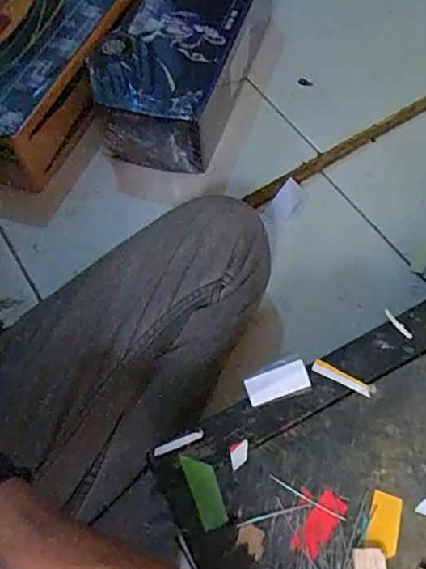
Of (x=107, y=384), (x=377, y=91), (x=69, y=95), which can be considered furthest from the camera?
(x=377, y=91)

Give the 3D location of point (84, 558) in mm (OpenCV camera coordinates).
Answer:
(-65, 140, 285)

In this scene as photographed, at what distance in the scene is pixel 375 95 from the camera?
1.15 meters

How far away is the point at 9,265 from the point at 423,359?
1.574 ft

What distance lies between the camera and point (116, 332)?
0.51 metres

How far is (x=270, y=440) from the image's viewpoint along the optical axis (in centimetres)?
38.5

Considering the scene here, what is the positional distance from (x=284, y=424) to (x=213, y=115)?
0.46m

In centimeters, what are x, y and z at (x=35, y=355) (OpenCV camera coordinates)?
(-15.6, 6.3, 49.0)

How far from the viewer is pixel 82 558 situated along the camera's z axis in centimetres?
28.5

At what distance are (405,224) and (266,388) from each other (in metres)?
0.39

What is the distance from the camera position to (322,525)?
1.178ft

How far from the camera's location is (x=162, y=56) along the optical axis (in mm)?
659

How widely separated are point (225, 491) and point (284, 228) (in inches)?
15.61

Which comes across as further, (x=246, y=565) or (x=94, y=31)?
(x=94, y=31)

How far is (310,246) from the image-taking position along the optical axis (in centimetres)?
68.6

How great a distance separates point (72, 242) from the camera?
0.68 meters

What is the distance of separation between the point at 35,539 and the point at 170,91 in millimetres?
498

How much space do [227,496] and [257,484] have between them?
0.071 ft

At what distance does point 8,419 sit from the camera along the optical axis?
46.6 cm

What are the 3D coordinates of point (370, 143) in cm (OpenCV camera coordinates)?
(21.8, -19.5, 74.5)

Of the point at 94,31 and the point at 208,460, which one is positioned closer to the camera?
the point at 208,460

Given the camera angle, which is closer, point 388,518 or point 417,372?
point 388,518

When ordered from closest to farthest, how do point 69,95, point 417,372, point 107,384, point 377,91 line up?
point 417,372 < point 107,384 < point 69,95 < point 377,91
